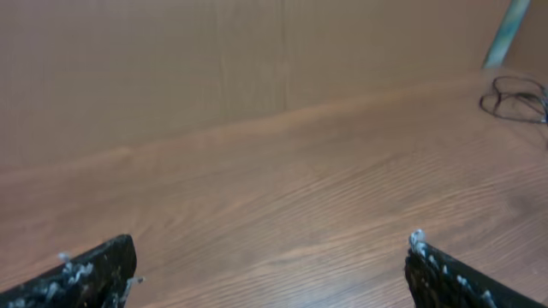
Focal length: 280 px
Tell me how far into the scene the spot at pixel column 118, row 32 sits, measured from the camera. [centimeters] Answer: 49.0 centimeters
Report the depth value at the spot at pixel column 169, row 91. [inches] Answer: 22.8 inches
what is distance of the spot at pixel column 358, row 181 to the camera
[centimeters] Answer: 47.4 centimeters
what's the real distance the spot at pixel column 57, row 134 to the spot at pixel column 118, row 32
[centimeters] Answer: 24.5 centimeters
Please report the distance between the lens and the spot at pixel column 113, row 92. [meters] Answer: 0.544 meters
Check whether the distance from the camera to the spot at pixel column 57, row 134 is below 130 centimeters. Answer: yes
